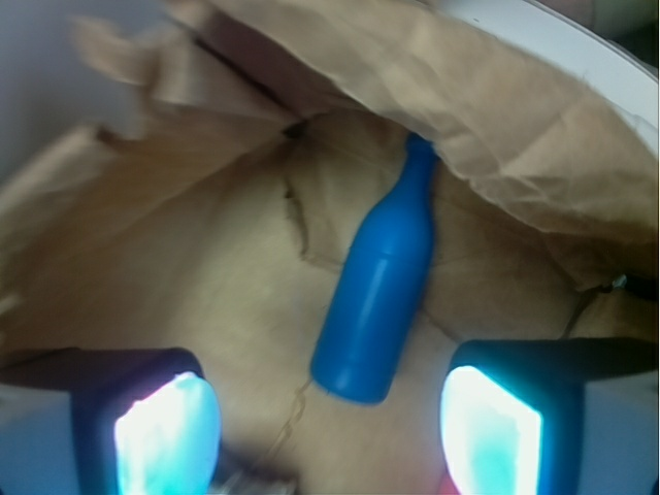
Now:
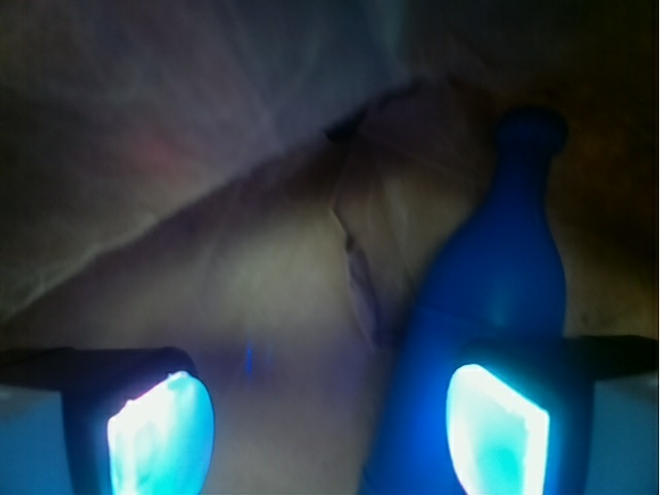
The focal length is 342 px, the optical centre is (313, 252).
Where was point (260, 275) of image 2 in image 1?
[241, 217]
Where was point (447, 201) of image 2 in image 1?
[358, 177]
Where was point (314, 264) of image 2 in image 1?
[273, 212]
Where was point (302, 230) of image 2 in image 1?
[268, 191]
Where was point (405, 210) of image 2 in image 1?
[331, 182]
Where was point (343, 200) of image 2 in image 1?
[294, 174]
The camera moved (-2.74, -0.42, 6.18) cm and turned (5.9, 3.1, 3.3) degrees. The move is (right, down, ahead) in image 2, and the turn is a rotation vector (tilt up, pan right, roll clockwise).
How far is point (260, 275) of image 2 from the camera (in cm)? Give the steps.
In image 1: (241, 217)
Lens distortion: small
Without the rotation = (241, 217) rotated by (-5.9, -3.1, -3.3) degrees = (221, 257)
Shift in x = 221 - 260 = -39 px
Pixels from centre = 221 - 313 = -92 px
Depth = (focal length * move right - pixels from centre * move ahead) / shift = (342 * (-2.74) - (-92) * 6.18) / (-39) = (-937.08 - (-568.56)) / (-39) = -368.52 / (-39) = 9.4 cm
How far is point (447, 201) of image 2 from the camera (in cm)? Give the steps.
In image 1: (358, 177)
Lens distortion: small
Without the rotation = (358, 177) rotated by (-5.9, -3.1, -3.3) degrees = (335, 212)
Shift in x = 335 - 447 = -112 px
Pixels from centre = 335 - 313 = 22 px
Depth = (focal length * move right - pixels from centre * move ahead) / shift = (342 * (-2.74) - 22 * 6.18) / (-112) = (-937.08 - 135.96) / (-112) = -1073.04 / (-112) = 9.6 cm
